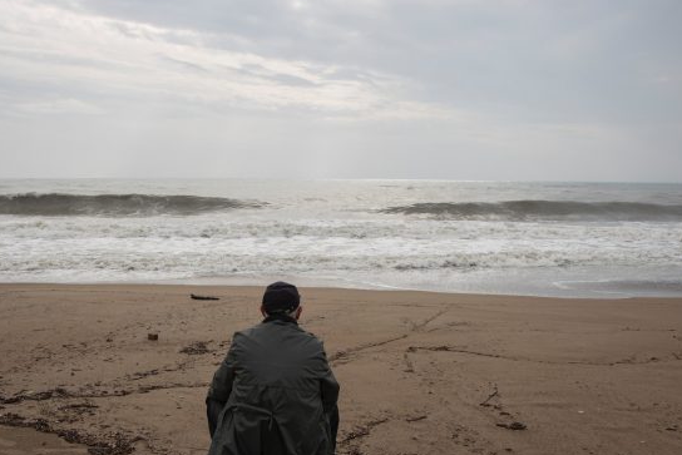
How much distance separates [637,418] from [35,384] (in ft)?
17.7

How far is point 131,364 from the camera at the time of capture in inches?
231

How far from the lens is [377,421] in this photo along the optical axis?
4.65m

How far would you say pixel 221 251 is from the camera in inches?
589

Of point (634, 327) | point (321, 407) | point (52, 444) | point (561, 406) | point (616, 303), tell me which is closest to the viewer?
point (321, 407)

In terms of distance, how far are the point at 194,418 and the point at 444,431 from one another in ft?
6.62

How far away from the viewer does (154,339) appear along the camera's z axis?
6.63 m

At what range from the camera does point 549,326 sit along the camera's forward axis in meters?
7.86

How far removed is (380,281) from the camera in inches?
458

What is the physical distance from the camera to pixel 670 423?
483cm

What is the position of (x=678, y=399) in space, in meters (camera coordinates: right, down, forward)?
(3.03, 1.56, 5.37)

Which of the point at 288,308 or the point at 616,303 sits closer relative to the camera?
the point at 288,308

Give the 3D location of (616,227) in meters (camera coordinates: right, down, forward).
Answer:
(10.44, 0.03, 22.69)

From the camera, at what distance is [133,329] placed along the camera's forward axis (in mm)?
7101

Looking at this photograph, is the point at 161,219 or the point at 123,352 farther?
the point at 161,219

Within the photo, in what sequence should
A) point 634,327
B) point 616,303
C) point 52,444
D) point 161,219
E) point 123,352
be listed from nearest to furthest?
point 52,444 → point 123,352 → point 634,327 → point 616,303 → point 161,219

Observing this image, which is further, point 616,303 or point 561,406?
point 616,303

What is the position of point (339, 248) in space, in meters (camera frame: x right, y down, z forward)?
(-0.09, 0.61, 15.90)

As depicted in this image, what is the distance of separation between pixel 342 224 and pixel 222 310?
13.6 meters

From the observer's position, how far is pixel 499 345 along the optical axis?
6926mm

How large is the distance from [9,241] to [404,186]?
53886 millimetres

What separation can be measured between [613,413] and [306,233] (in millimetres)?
14741

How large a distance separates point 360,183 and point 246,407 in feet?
256
